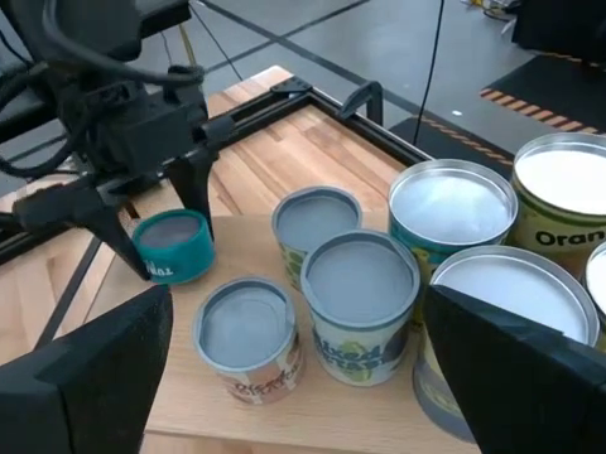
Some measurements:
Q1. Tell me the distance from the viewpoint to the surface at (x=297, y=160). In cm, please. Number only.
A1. 67.3

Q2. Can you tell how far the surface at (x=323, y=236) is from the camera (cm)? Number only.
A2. 30.0

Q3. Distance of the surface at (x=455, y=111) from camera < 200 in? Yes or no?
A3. yes

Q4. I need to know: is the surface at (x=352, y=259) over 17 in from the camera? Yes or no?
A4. no

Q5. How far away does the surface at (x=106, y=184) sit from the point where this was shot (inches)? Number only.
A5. 11.7

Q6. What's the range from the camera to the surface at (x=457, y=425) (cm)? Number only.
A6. 23.6

